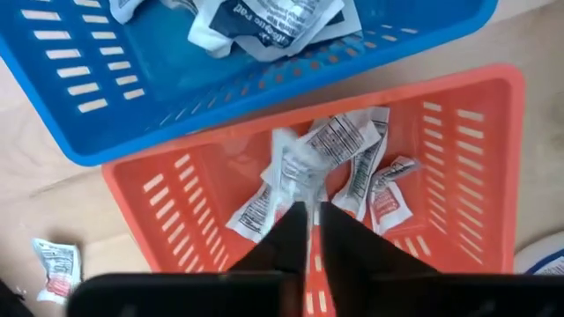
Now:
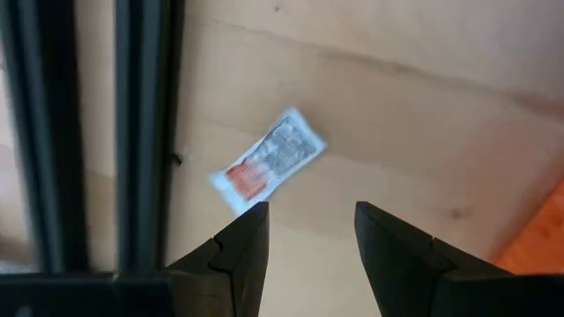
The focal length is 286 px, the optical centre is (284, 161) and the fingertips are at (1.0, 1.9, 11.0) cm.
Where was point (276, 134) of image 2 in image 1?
[46, 254]
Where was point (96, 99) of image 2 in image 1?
out of view
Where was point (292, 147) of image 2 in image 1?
[62, 255]
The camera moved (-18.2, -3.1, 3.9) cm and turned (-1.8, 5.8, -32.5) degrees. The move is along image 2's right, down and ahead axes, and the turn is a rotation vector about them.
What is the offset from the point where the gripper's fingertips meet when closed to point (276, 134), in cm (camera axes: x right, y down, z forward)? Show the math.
Match in image 1: (46, 254)
Lens distortion: small
With the camera's turn undone = (46, 254) rotated by (1.8, -5.8, 32.5) degrees = (-18, 89)
Disparity in x = -18 - 276 = -294 px
Pixels from centre = -18 - 284 = -302 px
Depth = (focal length * move right - pixels from centre * move ahead) / disparity = (286 * (-18.2) - (-302) * 3.9) / (-294) = (-5205.2 - (-1177.8)) / (-294) = -4027.4 / (-294) = 13.7 cm
Right of the camera = (x - centre x) * depth / focal length = (276 - 284) * 13.7 / 286 = -0.4 cm
Down from the camera = (y - centre y) * depth / focal length = (134 - 161) * 13.7 / 286 = -1.3 cm
From the fingertips = (right, down, depth) - fingertips = (-0.4, -1.3, 13.7) - (1.0, 1.9, 11.0) = (-1.4, -3.2, 2.7) cm
Between the fingers? no
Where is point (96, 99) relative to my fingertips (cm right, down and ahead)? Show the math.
Match in image 1: out of view, so can't triangulate
Depth ~ 14.8 cm
Right of the camera = (x - centre x) * depth / focal length = (96 - 284) * 14.8 / 286 = -9.7 cm
Down from the camera = (y - centre y) * depth / focal length = (99 - 161) * 14.8 / 286 = -3.2 cm
From the fingertips = (right, down, depth) - fingertips = (-9.7, -3.2, 14.8) - (1.0, 1.9, 11.0) = (-10.7, -5.1, 3.8) cm
Between the fingers? no
